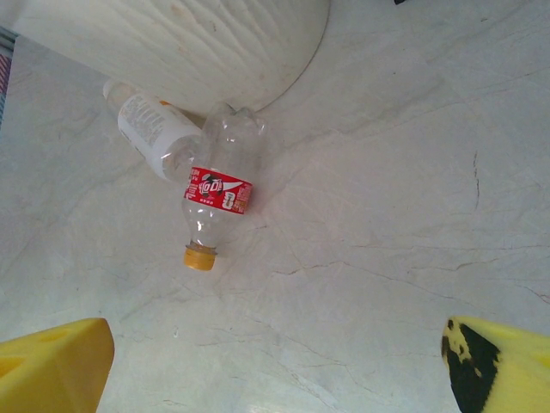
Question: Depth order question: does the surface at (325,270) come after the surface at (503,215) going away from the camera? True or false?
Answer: True

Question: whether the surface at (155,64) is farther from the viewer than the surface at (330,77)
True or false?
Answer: False

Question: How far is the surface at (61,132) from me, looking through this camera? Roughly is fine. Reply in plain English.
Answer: The surface at (61,132) sits about 557 millimetres away.

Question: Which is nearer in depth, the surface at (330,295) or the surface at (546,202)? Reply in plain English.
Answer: The surface at (546,202).

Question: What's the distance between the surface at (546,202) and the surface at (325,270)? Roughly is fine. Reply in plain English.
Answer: I get 169 millimetres.

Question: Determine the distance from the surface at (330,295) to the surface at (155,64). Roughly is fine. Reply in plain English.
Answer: Best guess: 239 millimetres.

